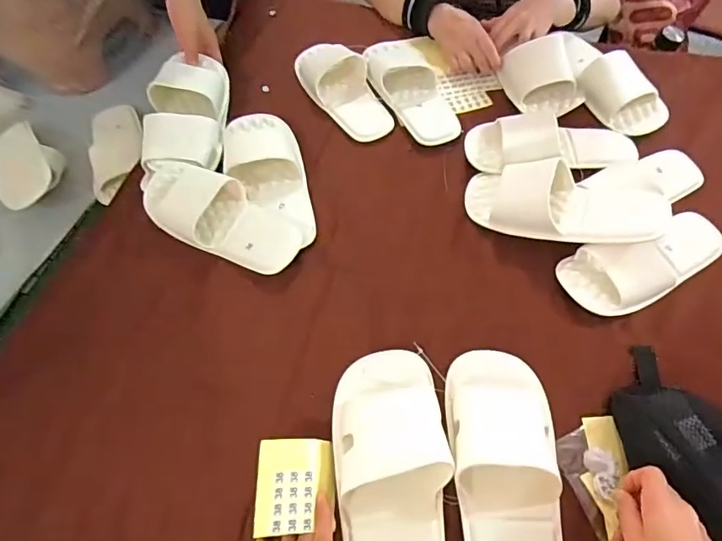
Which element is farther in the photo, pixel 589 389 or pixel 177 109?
pixel 177 109

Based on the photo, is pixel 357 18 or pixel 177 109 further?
pixel 357 18

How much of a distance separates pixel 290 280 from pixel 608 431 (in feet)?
1.337

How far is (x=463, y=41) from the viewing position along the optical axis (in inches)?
29.30

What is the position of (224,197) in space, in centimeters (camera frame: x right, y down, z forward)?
(-18.1, -9.8, 65.8)

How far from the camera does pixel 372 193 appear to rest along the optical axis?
67.5 cm

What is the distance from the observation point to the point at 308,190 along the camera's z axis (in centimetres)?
67.4

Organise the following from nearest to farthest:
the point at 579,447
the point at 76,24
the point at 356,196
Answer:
the point at 579,447 < the point at 356,196 < the point at 76,24

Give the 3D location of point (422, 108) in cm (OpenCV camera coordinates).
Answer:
(9.9, -25.6, 74.0)

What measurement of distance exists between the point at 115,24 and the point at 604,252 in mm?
925

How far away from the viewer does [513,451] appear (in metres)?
0.463

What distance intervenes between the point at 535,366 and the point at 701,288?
24.9 centimetres

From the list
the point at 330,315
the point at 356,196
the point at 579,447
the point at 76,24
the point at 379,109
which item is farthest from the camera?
the point at 76,24

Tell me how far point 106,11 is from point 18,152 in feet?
1.007

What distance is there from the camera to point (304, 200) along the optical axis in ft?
2.182

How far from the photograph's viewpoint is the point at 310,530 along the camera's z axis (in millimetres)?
447

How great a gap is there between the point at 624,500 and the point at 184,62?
0.828 metres

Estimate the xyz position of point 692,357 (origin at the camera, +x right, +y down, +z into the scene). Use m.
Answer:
(0.409, 0.108, 0.549)

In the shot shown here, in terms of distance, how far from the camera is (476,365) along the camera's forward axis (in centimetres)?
53.3

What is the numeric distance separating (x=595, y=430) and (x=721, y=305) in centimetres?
24.9

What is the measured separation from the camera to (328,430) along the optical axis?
0.508 metres

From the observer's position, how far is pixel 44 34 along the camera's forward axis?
0.848 metres

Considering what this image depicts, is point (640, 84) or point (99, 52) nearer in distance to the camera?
point (640, 84)
